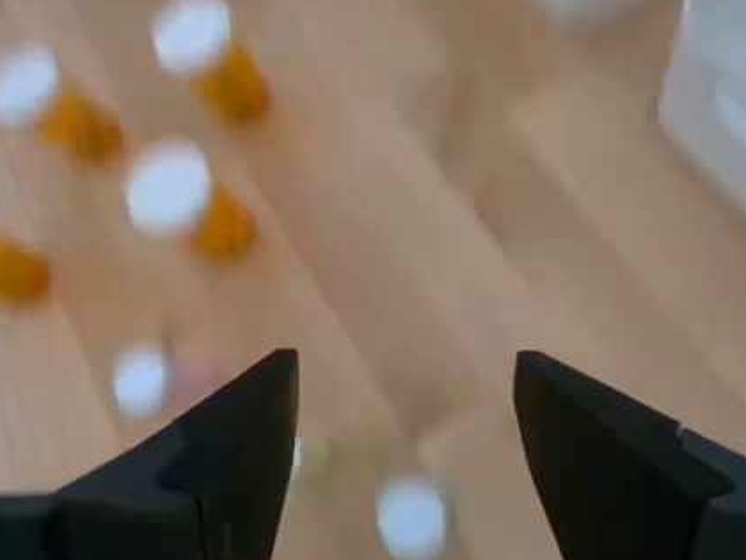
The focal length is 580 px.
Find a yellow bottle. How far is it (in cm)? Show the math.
Pixel: (201, 52)
Edge pixels: (177, 75), (240, 44)
Span in pixels = √((240 - 177)² + (75 - 44)²) = 70 px
Physical span ≈ 3.9 cm
Depth = focal length · physical span / span in pixels = 580 · 3.9 / 70 = 32.3 cm
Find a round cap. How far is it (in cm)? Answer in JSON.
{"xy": [23, 72], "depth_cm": 33.2}
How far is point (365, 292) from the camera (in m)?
0.316
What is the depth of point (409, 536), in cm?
27.4
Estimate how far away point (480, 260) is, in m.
0.306
